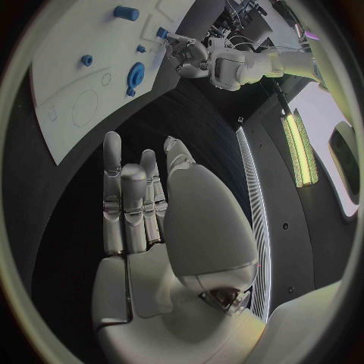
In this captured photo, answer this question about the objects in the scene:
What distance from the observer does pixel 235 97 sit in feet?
6.90

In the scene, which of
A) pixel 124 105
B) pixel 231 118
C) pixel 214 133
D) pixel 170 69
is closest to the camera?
pixel 124 105

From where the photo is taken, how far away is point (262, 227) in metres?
1.11

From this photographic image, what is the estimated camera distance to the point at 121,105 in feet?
0.79

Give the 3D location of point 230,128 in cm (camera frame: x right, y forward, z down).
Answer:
(143.0, 247.4, -119.6)

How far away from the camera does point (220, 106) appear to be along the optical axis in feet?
7.68

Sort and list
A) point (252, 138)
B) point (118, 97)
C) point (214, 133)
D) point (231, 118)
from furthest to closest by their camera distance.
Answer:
point (231, 118) > point (252, 138) > point (214, 133) > point (118, 97)

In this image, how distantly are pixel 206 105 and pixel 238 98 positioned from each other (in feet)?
3.36

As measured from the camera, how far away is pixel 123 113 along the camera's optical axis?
0.30 metres

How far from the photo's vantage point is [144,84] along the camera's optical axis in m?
0.29

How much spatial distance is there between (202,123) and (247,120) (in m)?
2.00

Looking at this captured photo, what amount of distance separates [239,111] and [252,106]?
409 millimetres

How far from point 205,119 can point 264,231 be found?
66.44 inches

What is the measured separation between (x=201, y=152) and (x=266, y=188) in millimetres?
1209

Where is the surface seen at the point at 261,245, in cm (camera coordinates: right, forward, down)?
(109.3, 100.1, 68.6)

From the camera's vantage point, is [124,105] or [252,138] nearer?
[124,105]

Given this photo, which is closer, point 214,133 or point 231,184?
point 231,184

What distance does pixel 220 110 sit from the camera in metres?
2.40

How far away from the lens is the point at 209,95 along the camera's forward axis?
2.22 m

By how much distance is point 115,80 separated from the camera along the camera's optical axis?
0.526 ft

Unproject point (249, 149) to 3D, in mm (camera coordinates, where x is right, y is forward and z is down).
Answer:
(1604, 1958, -582)

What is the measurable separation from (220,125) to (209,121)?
46.2cm
